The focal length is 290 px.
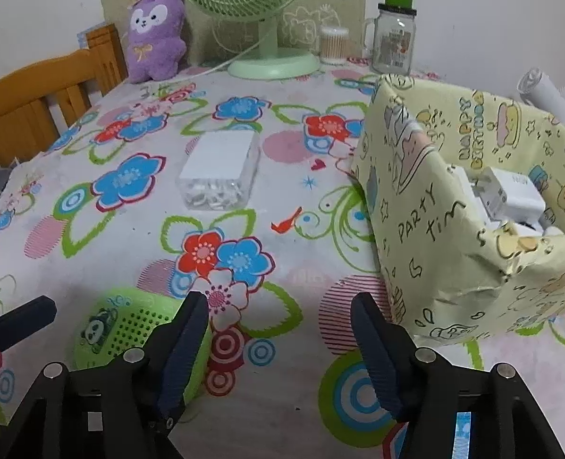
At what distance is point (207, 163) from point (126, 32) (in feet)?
1.857

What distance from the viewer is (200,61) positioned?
0.557 metres

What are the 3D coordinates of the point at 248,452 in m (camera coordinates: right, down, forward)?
(-0.017, 0.112, 0.114)

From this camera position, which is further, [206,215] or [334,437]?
[206,215]

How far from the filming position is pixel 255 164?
263mm

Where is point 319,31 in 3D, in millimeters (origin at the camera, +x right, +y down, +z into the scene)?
(75, -388, 472)

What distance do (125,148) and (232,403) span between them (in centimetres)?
30.8

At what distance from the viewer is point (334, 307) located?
0.557 ft

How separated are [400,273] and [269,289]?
82mm

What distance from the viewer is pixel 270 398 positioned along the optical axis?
134mm

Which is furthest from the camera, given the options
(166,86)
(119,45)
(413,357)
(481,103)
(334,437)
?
(119,45)

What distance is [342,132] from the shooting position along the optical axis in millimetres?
309

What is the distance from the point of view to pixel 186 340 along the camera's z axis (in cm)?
9.1

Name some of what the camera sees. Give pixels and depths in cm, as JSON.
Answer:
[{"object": "white charger plug", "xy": [512, 196], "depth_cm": 18.1}, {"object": "yellow paper-wrapped bin", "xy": [446, 241], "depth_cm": 9.4}]

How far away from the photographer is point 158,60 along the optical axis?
457 millimetres

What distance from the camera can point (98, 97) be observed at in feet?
1.960

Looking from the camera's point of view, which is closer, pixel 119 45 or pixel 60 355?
pixel 60 355

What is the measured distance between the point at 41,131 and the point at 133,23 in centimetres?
48.1
